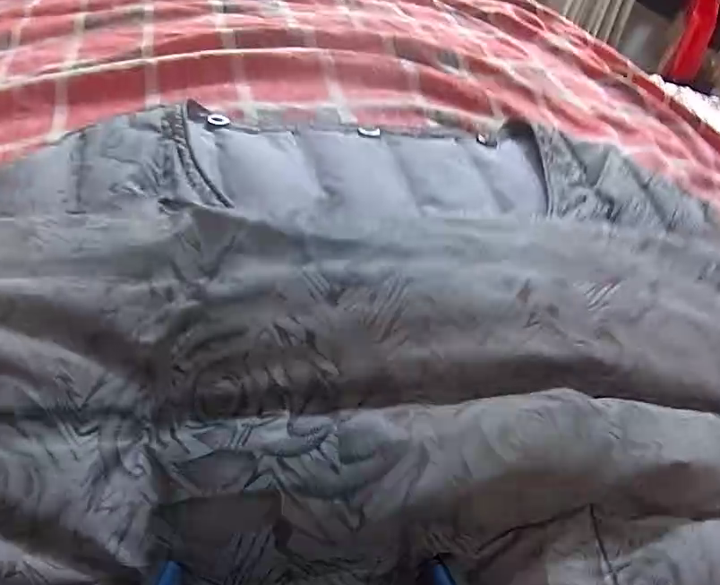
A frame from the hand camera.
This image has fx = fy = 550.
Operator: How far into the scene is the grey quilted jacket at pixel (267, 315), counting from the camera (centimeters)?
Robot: 13.4
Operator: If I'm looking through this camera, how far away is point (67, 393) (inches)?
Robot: 4.7
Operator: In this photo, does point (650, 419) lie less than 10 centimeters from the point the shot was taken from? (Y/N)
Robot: N
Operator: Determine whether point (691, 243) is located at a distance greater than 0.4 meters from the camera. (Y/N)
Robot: N
